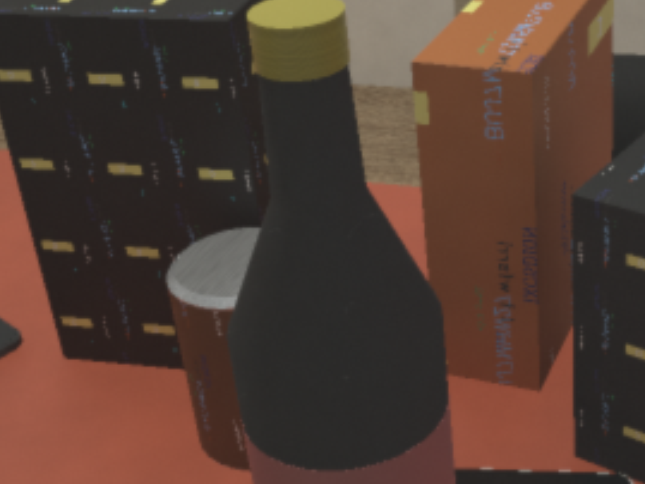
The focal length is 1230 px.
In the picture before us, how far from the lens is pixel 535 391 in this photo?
682 mm

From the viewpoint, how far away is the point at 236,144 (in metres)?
0.645

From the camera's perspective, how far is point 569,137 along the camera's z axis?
2.179ft

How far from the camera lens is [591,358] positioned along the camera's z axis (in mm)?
591

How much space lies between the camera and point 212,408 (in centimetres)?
63.6

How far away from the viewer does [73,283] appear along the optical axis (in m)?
0.731

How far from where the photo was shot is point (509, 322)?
0.665m

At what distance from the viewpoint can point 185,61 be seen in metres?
0.628
